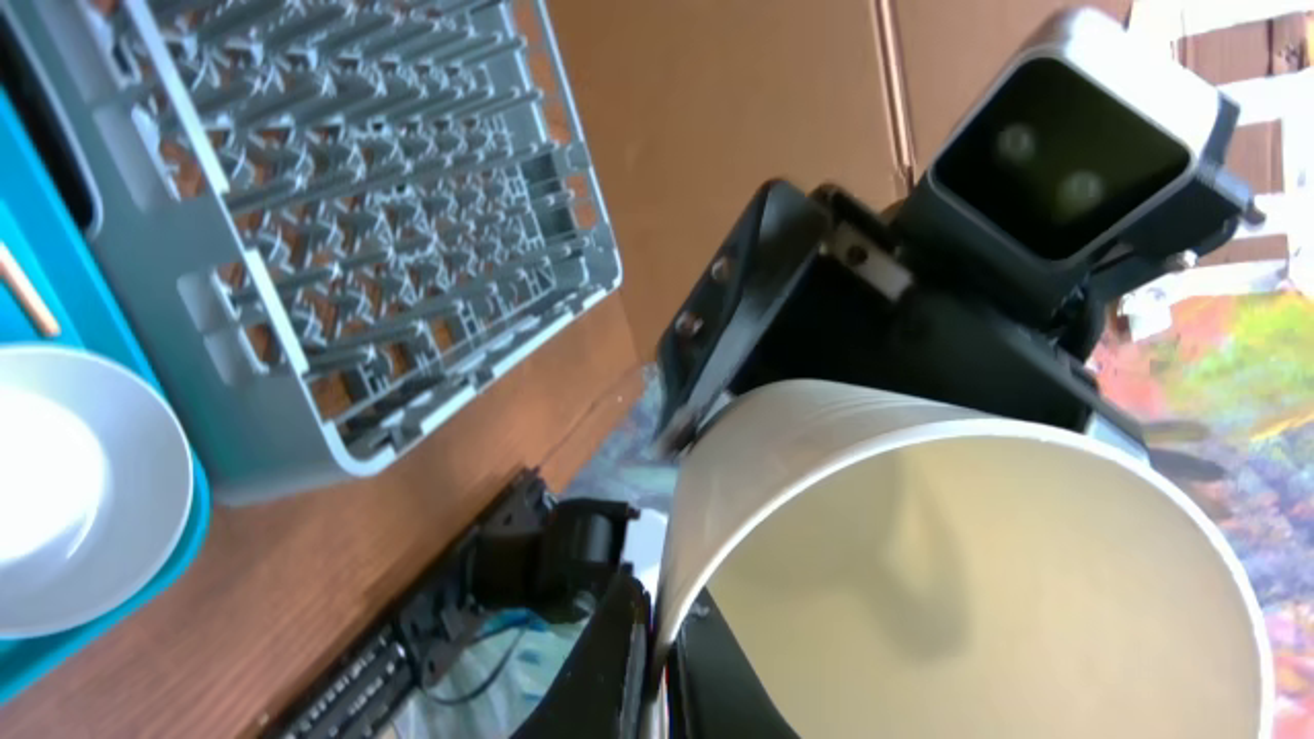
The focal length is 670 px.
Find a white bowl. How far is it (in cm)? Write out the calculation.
Pixel: (93, 442)
Endpoints: (96, 356), (96, 616)
Size in pixels = 616 - 356 = 260 px
Real size ~ 11.6 cm
Distance from the camera = focal length * real size / size in pixels = 670 * 11.6 / 260 = 29.9 cm
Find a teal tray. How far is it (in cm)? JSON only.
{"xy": [37, 232], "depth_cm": 32.5}
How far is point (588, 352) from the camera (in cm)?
89.1
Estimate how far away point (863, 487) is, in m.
0.122
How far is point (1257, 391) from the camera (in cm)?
86.2
